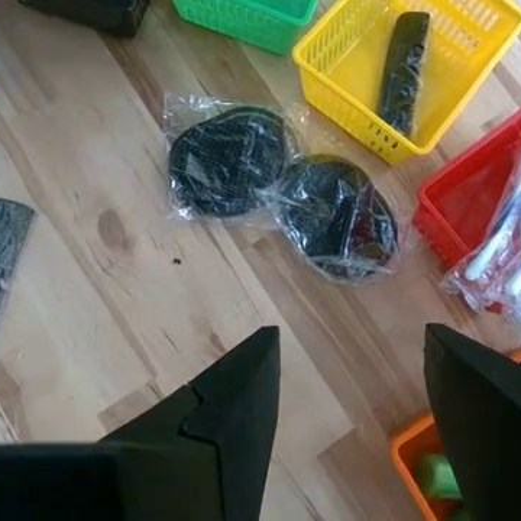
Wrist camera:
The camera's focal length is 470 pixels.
[request] Using clock directions with 12 straight ahead, is the red basket at pixel (460, 194) nearer 9 o'clock or 3 o'clock for someone in front of the camera facing it?
[reply] 9 o'clock.
[request] Does dragging the red basket at pixel (460, 194) leftward take it away from the middle of the image?
[reply] No.
[request] After spinning the image a full circle, would the yellow basket at pixel (339, 55) lie right or left of centre?
[reply] Right.
